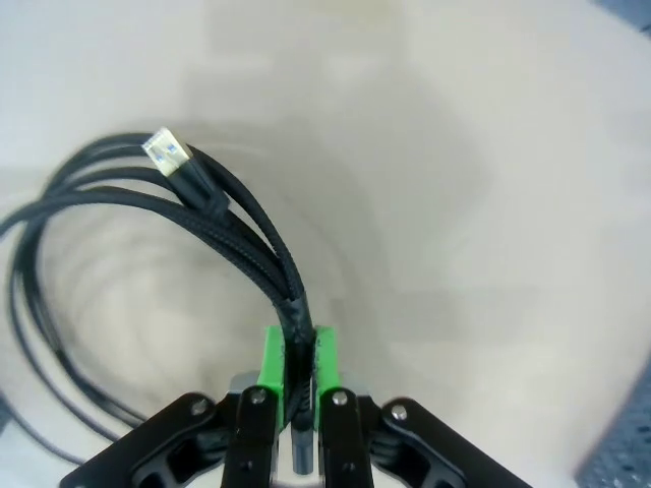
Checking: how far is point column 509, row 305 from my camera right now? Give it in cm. about 17.2 centimetres
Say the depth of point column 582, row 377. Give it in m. about 0.194 metres
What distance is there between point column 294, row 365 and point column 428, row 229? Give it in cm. about 8.0 centimetres
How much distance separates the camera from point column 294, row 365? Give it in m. about 0.141 metres
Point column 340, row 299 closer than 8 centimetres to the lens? no
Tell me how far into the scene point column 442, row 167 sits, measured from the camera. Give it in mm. about 146 millimetres
